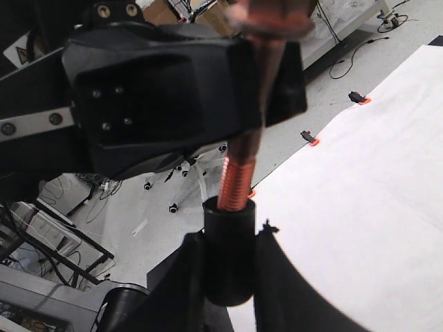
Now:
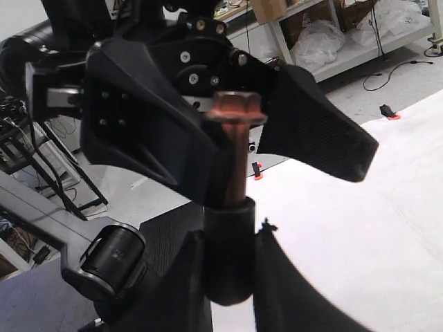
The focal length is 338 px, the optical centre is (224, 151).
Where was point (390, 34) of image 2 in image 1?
[340, 21]
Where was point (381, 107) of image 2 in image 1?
[349, 95]
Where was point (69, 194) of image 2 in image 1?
[73, 259]
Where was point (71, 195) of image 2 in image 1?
[75, 259]
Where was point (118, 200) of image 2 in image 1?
[124, 251]
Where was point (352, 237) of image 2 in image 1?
[358, 232]
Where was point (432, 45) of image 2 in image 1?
[383, 21]
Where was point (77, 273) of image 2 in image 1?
out of view
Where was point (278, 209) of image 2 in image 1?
[279, 222]
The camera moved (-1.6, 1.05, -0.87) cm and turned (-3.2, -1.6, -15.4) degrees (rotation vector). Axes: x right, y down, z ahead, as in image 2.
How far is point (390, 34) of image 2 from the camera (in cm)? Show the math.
Same point in image 1: (340, 21)
Lens distortion: small
With the camera's turn undone = (340, 21) rotated by (3.2, 1.6, 15.4) degrees = (387, 36)
Parallax in x = 387 - 390 = -3 px, too small to triangulate
Depth ≈ 258.5 cm
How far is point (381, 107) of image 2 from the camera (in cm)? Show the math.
Same point in image 1: (349, 95)
Lens distortion: small
With the camera's turn undone = (349, 95) rotated by (3.2, 1.6, 15.4) degrees = (374, 112)
Parallax in x = 374 - 381 = -7 px, too small to triangulate
Depth ≈ 72.9 cm
